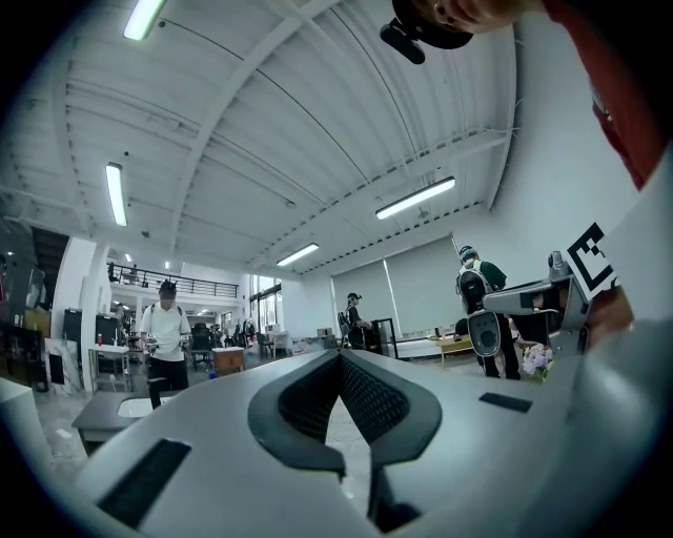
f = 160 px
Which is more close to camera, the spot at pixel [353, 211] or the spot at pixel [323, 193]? the spot at pixel [323, 193]
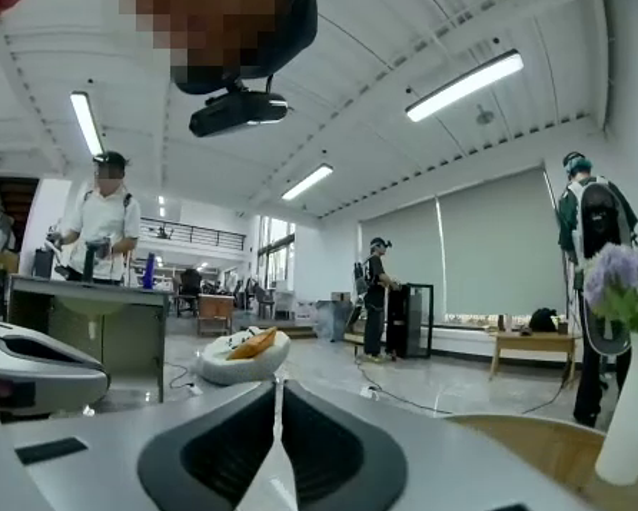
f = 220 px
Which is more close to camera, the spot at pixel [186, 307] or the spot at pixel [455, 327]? the spot at pixel [455, 327]
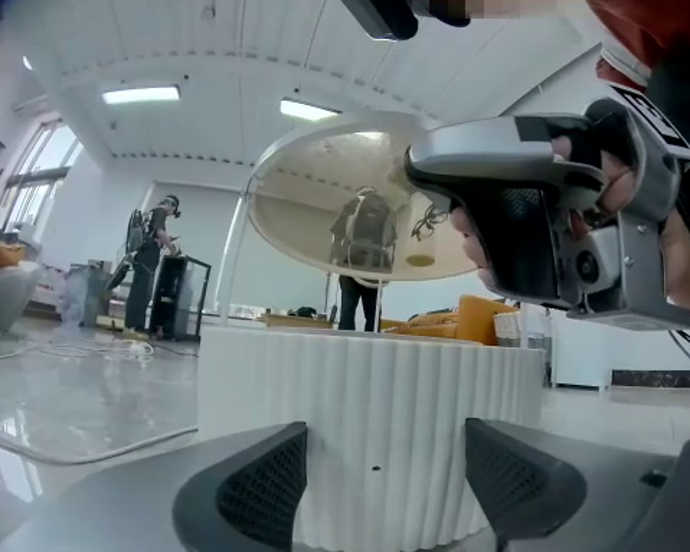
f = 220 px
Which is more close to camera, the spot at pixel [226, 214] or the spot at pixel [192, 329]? the spot at pixel [192, 329]
